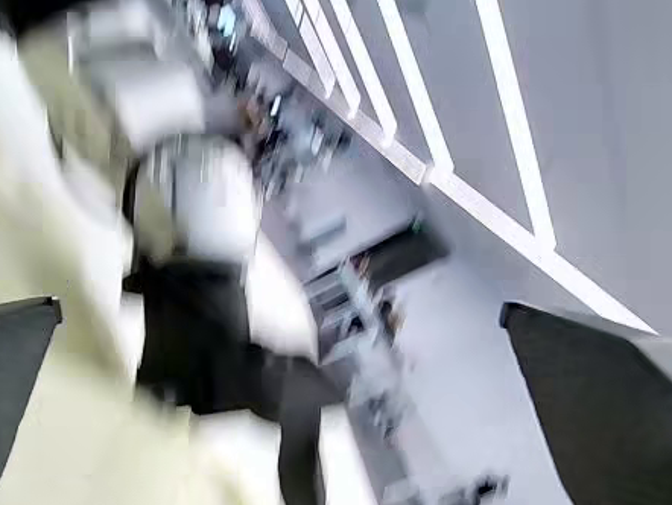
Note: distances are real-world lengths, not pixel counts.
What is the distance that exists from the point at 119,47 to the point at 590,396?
0.799ft

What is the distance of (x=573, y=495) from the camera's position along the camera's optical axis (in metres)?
0.073

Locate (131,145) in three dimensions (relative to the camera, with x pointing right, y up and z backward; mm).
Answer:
(-98, 52, -216)

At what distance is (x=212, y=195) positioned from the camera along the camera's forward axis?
0.214m

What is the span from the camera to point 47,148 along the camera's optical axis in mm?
333

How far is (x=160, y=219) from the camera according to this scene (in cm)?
21.0

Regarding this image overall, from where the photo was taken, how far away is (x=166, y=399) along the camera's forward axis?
8.03 inches

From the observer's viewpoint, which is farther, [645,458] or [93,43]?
[93,43]

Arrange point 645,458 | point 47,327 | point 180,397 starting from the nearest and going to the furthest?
1. point 645,458
2. point 47,327
3. point 180,397

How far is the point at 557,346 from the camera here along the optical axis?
0.080 m

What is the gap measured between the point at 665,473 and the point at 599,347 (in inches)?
0.71

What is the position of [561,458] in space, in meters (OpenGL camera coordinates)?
(0.036, -0.033, -0.076)

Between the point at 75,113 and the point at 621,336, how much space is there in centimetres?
24.4

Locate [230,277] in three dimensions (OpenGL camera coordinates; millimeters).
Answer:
(-50, -12, -215)

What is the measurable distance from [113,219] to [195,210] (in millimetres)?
198

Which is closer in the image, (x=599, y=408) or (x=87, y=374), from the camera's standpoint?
(x=599, y=408)

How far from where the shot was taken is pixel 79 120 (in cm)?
22.5

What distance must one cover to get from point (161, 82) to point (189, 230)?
80 mm

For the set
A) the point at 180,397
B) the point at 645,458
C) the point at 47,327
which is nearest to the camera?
the point at 645,458

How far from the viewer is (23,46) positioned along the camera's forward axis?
22.0 cm

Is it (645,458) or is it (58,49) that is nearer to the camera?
(645,458)

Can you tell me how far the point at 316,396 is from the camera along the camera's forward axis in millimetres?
218

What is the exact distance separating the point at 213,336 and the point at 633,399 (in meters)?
0.172
